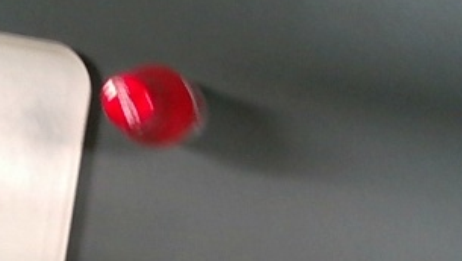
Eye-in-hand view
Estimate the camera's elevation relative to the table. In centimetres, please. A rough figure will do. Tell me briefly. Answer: The camera is 47 cm above the table.
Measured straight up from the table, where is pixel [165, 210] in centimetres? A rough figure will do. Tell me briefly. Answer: Pixel [165, 210] is 0 cm above the table.
